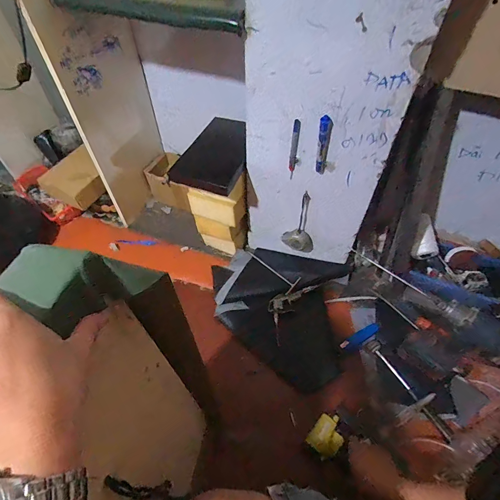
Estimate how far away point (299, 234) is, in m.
0.88
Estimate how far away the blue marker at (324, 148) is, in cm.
70.5
